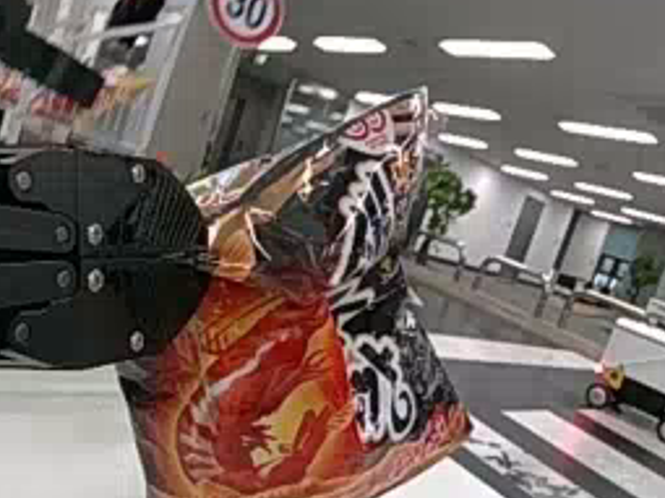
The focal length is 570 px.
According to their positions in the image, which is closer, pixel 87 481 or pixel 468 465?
pixel 87 481

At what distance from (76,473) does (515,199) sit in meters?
9.418

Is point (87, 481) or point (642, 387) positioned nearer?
point (87, 481)

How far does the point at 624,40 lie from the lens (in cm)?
413.0

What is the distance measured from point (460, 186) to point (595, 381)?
518.0 cm

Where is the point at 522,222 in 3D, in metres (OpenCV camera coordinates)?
(3.223, -0.441, 9.332)

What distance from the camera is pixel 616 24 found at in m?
3.927

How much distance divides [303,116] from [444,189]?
8.460 feet

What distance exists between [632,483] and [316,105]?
617.2 cm

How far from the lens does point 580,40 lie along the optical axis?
14.608 ft

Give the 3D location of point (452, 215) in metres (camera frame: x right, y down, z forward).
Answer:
(1.924, -0.540, 8.926)

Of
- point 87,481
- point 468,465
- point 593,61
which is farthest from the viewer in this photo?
point 593,61

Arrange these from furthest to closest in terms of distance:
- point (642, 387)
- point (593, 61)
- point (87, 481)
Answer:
point (593, 61) → point (642, 387) → point (87, 481)

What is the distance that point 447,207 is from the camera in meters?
8.938

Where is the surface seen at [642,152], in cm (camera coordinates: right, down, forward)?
(414.1, -129.2, 719.9)

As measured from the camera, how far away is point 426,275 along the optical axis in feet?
28.458

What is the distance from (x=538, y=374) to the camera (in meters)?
4.660

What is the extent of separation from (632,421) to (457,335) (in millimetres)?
1690

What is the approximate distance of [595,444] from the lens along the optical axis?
3.280 meters

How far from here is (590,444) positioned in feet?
10.648

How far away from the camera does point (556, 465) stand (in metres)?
2.743

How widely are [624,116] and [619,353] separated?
3089 mm
